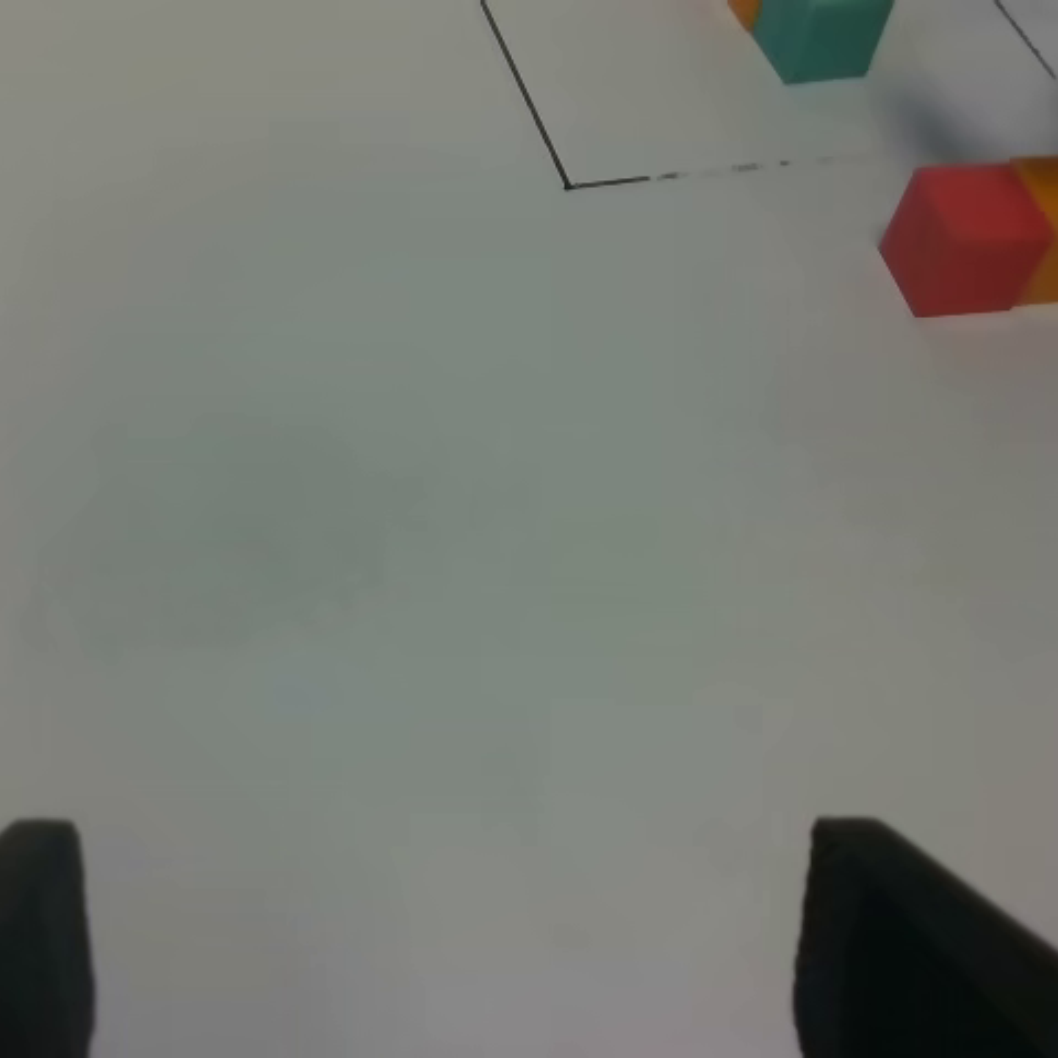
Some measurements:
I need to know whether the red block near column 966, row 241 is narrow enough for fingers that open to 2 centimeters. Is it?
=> No.
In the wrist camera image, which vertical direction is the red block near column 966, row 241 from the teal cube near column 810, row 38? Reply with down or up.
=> Down.
